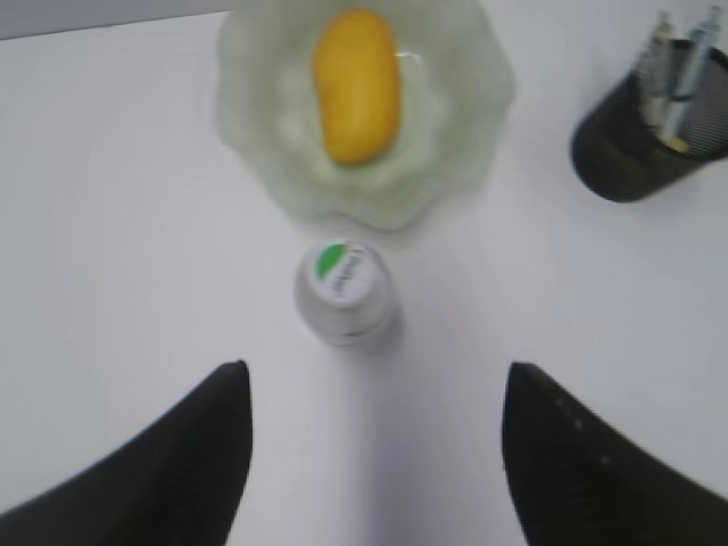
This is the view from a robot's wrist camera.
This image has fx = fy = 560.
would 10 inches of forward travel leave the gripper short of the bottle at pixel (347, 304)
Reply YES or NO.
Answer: NO
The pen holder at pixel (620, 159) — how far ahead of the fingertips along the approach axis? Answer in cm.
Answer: 29.7 centimeters in the pointing direction.
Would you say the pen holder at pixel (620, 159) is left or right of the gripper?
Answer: Right, that's it.
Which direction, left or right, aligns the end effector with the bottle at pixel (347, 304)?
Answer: Going by the photo, left.
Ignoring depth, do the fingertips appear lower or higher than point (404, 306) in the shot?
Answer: The fingertips are lower in the shot.
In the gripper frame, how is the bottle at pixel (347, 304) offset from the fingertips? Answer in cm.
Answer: Shift 1.1 centimeters to the left, 3.9 centimeters down and 12.6 centimeters forward.
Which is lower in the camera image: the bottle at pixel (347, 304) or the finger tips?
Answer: In the camera image, the finger tips appear lower than the bottle at pixel (347, 304).
